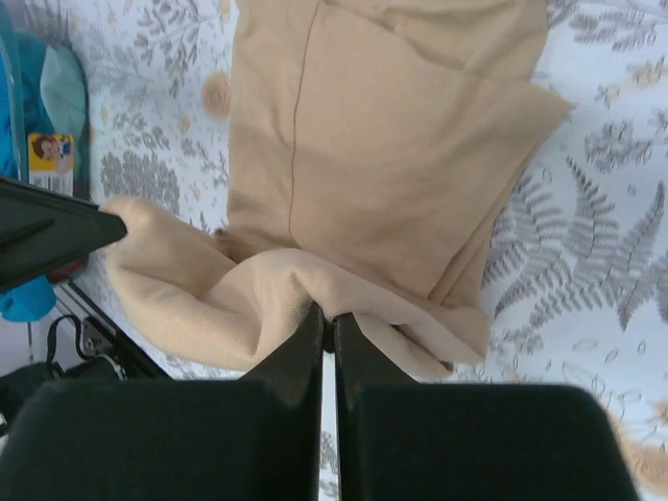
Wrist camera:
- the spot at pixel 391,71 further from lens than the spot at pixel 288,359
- yes
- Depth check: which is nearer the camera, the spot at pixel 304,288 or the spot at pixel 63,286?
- the spot at pixel 304,288
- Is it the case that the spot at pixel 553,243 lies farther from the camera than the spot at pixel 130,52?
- no
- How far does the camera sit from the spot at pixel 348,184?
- approximately 288 millimeters
